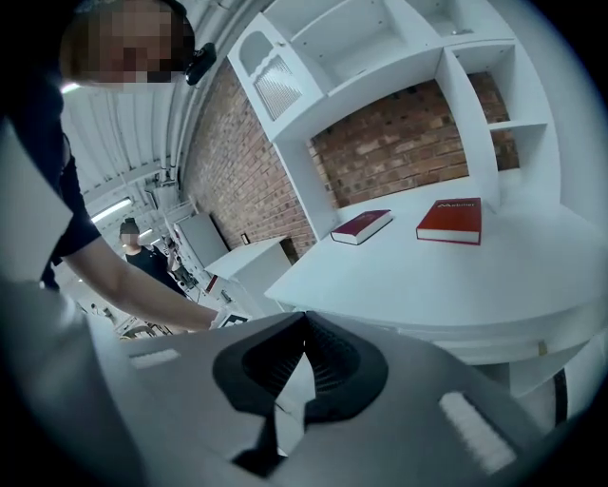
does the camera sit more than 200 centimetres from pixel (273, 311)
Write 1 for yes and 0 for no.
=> 0
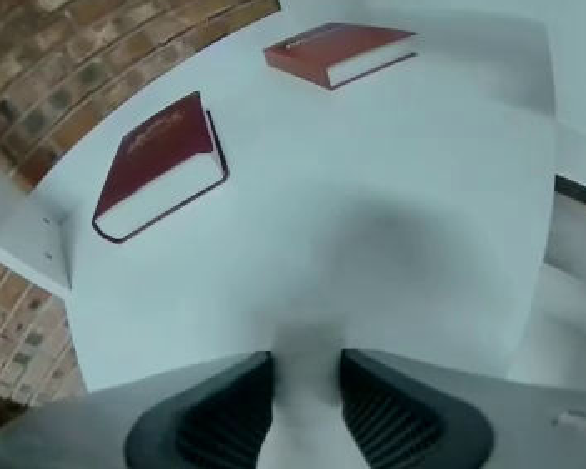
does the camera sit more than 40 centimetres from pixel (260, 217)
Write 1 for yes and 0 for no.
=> 0
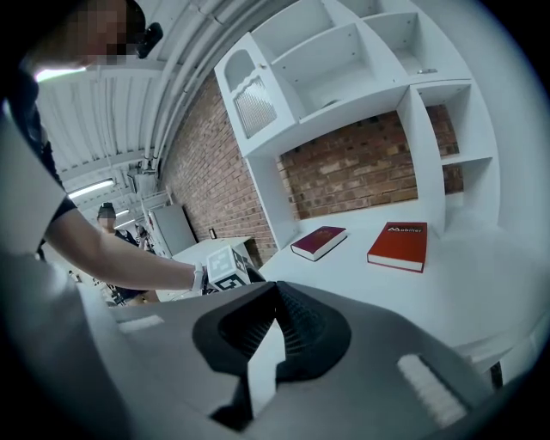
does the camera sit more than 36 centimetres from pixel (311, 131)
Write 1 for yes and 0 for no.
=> 1
